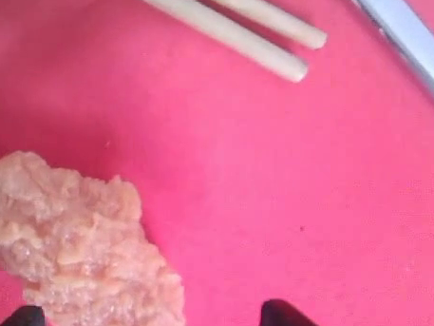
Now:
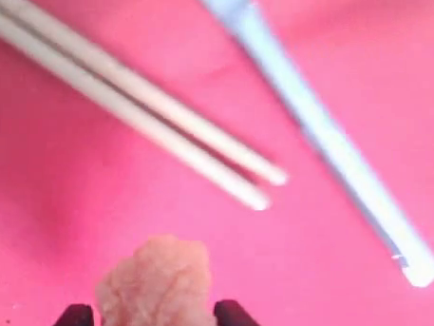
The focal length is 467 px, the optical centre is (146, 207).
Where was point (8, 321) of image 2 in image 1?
hidden
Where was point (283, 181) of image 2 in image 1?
[320, 43]
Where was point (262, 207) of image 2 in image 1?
[299, 77]
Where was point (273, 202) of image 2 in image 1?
[310, 70]
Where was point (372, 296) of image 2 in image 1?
[425, 163]
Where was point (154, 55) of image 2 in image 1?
out of view
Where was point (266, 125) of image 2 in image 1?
out of view
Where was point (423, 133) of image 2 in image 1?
out of view
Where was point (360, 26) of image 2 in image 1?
out of view
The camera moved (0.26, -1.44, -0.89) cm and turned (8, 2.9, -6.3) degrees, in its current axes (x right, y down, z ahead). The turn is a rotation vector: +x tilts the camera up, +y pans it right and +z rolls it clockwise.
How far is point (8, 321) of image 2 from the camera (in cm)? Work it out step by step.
In image 1: hidden, so can't triangulate
Depth by eye ≈ 15.4 cm
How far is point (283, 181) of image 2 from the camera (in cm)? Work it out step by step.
In image 1: (320, 43)
Lens distortion: small
Corrected for the turn = (320, 43) rotated by (-8, -2.9, 6.3) degrees = (301, 133)
Shift in y = 133 - 181 = -48 px
Pixels from centre = 133 - 207 = -74 px
Depth = (focal length * move down - pixels from centre * move ahead) / shift = (467 * (-1.44) - (-74) * (-0.89)) / (-48) = (-672.48 - 65.86) / (-48) = -738.34 / (-48) = 15.4 cm
